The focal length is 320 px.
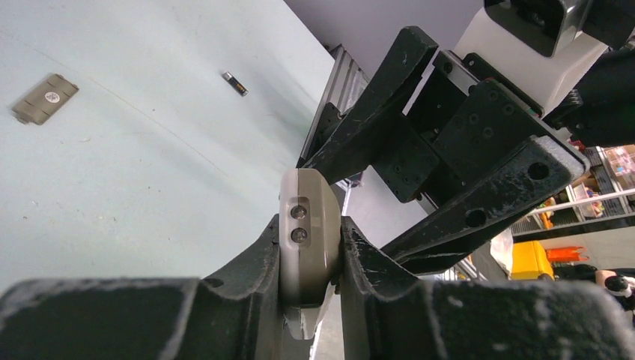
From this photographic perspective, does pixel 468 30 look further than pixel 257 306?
Yes

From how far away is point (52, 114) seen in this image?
30.8 centimetres

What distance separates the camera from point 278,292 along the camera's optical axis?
0.104m

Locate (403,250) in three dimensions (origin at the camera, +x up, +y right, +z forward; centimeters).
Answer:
(-3.5, 4.2, 16.3)

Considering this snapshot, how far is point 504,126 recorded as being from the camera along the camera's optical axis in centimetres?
15.4

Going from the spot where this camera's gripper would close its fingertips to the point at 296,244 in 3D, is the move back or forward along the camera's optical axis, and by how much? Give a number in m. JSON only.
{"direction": "back", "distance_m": 0.048}

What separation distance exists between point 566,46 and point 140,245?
14.62 inches

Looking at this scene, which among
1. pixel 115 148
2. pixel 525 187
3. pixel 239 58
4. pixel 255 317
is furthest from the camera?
pixel 239 58

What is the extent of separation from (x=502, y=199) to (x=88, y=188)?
352mm

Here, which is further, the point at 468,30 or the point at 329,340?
the point at 329,340

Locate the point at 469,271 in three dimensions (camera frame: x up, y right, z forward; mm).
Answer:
(-244, 402, 864)

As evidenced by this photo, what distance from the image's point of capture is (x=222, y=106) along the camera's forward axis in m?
0.463

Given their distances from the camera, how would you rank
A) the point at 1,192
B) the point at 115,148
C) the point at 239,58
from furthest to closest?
the point at 239,58
the point at 115,148
the point at 1,192

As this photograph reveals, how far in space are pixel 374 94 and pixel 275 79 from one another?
0.420 metres

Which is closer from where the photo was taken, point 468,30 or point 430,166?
point 468,30

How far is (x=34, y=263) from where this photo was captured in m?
0.268

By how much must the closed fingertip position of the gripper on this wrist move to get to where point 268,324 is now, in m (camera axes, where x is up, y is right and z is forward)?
(-0.017, -0.011, -0.070)

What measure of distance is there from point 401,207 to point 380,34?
400 mm

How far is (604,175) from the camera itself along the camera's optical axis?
10.812ft

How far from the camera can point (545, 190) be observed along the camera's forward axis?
0.440ft

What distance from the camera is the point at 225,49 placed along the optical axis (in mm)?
503

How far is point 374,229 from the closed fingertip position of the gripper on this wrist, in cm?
51.5

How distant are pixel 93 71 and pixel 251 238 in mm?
265

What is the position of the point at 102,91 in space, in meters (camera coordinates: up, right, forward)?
(0.097, -0.238, 0.349)

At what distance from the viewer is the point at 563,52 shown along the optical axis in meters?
0.139

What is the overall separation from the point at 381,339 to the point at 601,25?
144 mm

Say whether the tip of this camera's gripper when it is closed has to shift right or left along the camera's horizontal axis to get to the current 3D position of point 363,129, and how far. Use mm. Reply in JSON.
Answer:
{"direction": "right", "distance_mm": 27}
